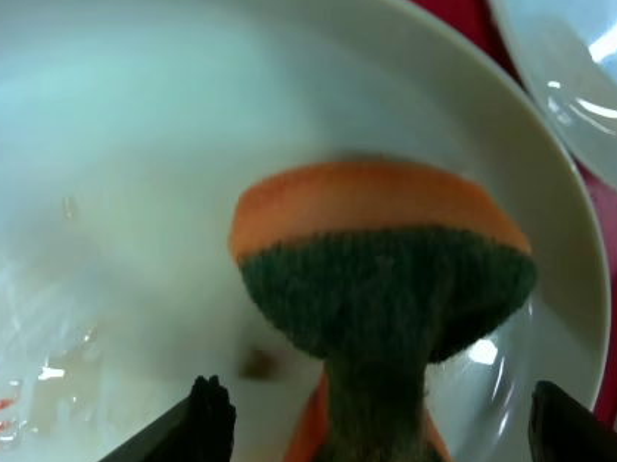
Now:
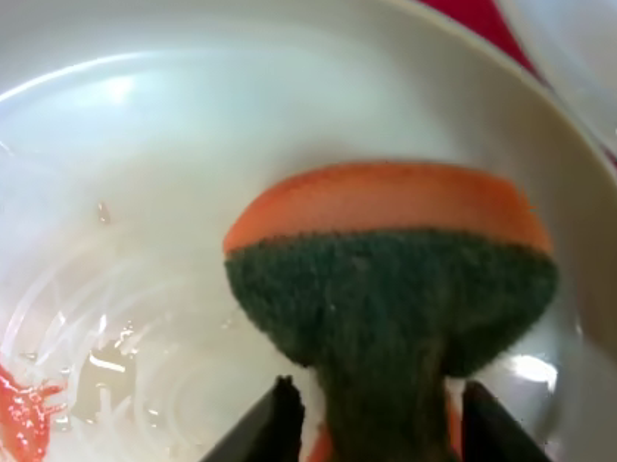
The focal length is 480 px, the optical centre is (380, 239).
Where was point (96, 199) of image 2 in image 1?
[64, 195]
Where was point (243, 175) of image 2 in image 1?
[226, 171]
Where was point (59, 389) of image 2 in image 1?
[8, 403]
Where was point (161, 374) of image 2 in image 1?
[127, 378]
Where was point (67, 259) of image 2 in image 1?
[25, 260]
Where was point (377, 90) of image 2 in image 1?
[362, 92]
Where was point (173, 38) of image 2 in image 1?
[160, 30]
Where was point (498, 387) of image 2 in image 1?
[456, 368]
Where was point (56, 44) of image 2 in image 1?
[26, 27]
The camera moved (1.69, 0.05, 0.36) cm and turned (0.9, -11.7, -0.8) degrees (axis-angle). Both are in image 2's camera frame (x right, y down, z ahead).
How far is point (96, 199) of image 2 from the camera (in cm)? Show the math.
Match in image 1: (64, 195)
Lens distortion: small
With the camera's turn undone = (64, 195) rotated by (-0.9, 11.7, 0.8) degrees = (190, 203)
Shift in x = 190 - 96 = 94 px
Pixels from centre = 190 - 380 = -190 px
Depth = (focal length * move right - pixels from centre * move ahead) / shift = (480 * 1.69 - (-190) * 0.36) / 94 = (811.2 - (-68.4)) / 94 = 879.6 / 94 = 9.4 cm
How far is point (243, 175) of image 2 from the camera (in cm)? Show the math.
Match in image 1: (226, 171)
Lens distortion: small
With the camera's turn undone = (226, 171) rotated by (-0.9, 11.7, 0.8) degrees = (330, 180)
Shift in x = 330 - 243 = 87 px
Pixels from centre = 330 - 380 = -50 px
Depth = (focal length * move right - pixels from centre * move ahead) / shift = (480 * 1.69 - (-50) * 0.36) / 87 = (811.2 - (-18)) / 87 = 829.2 / 87 = 9.5 cm
